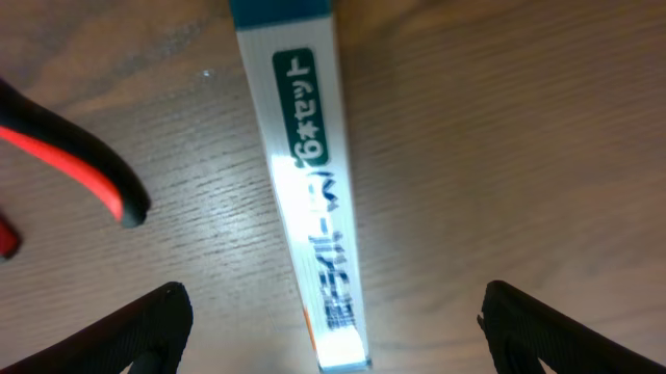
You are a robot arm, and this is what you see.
Say the depth of point (503, 112).
The depth is 0.162 m.

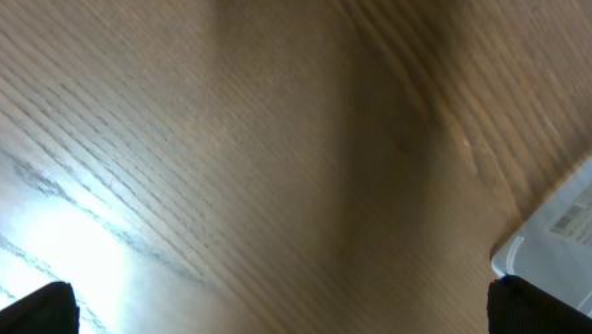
Say the depth of point (282, 187).
The depth is 0.285 m.

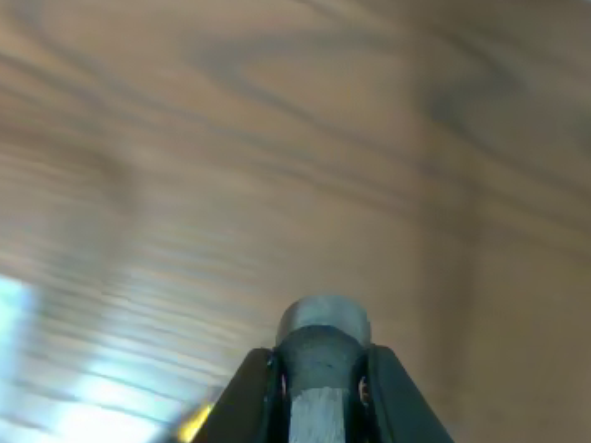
Say the depth of point (253, 286).
The depth is 0.291 m.

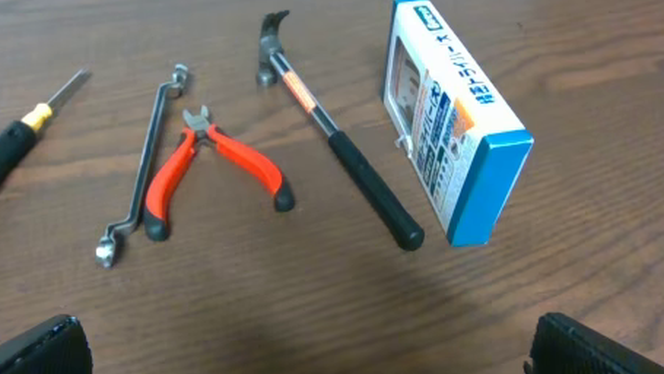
Say the depth of point (393, 193).
The depth is 0.269 m.

